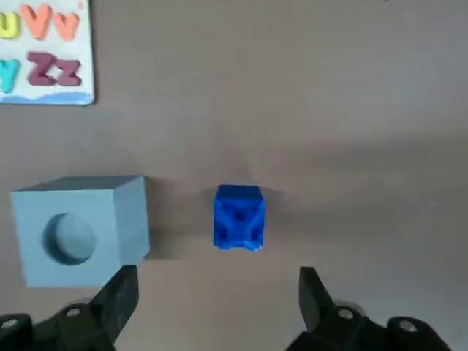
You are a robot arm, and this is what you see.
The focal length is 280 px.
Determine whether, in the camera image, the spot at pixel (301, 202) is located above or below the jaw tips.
above
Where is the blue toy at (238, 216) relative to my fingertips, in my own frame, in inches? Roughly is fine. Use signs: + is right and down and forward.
0, 0, 4
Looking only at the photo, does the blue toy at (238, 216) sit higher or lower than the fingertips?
higher
